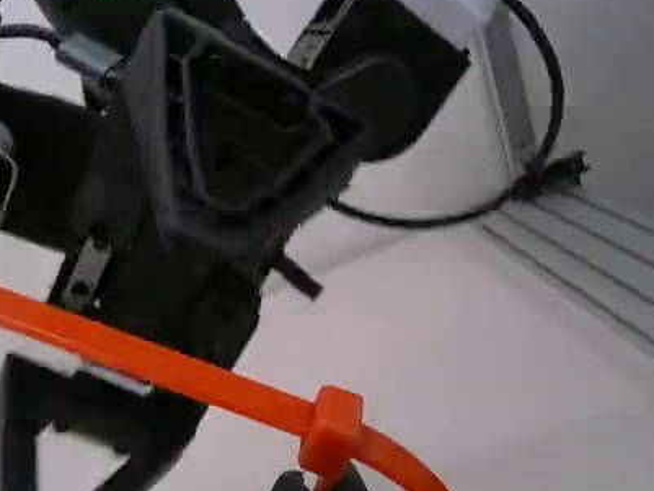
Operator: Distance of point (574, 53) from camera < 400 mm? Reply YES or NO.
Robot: NO
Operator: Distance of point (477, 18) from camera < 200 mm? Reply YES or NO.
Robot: NO
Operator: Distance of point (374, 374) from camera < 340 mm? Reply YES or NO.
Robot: NO
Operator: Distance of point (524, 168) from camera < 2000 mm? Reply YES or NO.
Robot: YES
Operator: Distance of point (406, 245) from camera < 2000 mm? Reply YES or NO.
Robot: YES
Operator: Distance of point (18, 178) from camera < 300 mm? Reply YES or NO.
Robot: YES
